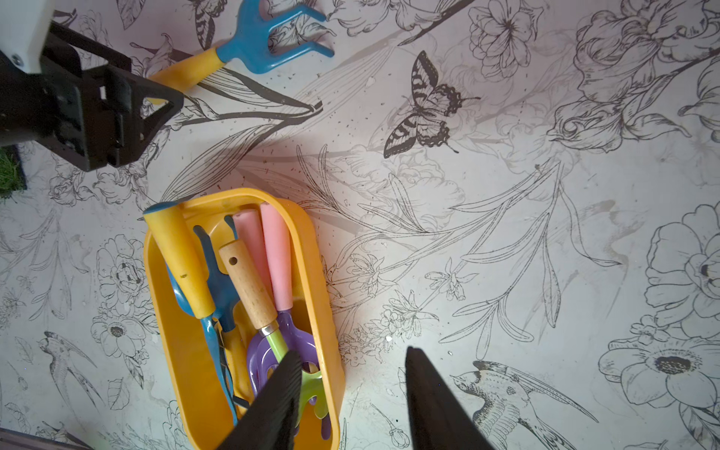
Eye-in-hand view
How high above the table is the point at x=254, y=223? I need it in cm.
2.2 cm.
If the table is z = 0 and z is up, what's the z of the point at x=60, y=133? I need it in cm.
11.9 cm.
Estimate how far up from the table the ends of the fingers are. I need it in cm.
16.2 cm.
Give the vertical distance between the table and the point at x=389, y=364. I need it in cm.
0.0 cm.
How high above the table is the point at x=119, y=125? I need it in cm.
10.0 cm.
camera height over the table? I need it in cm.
24.8 cm.
